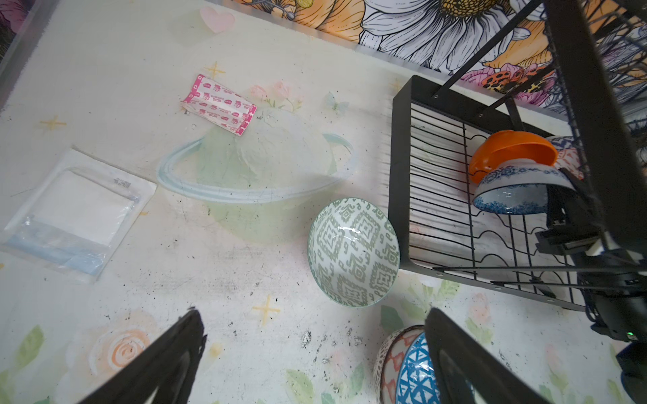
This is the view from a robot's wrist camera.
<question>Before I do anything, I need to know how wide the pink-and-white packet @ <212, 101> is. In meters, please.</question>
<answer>0.054 m.</answer>
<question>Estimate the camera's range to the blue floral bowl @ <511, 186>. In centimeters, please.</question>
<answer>31.2 cm.</answer>
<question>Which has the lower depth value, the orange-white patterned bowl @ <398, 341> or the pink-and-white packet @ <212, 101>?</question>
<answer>The orange-white patterned bowl.</answer>
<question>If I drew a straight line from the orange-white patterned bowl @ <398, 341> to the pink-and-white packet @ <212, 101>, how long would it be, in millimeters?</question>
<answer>369 mm.</answer>
